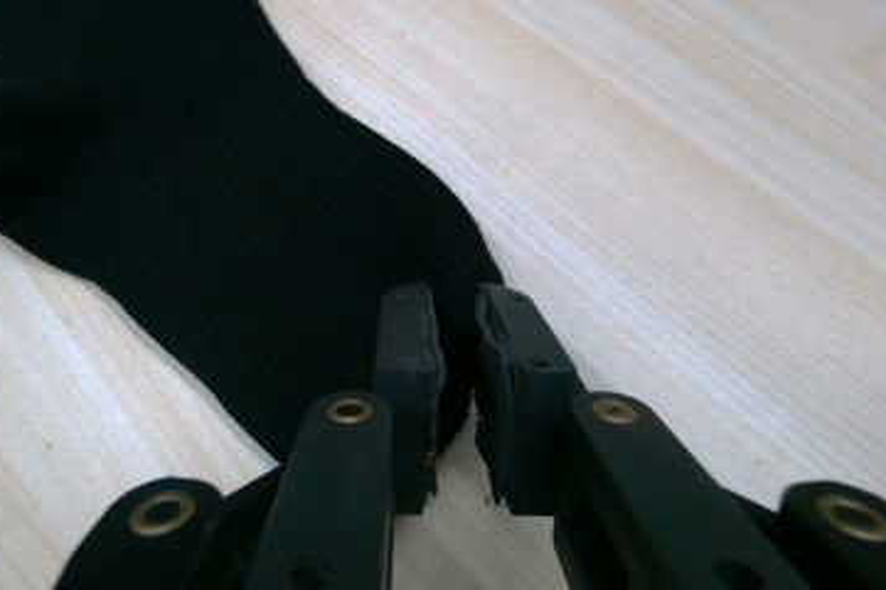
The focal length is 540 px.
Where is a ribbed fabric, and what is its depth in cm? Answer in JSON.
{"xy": [161, 161], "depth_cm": 13.0}
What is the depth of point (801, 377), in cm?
12.0
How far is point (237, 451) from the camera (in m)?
0.104
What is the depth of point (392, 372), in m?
0.075
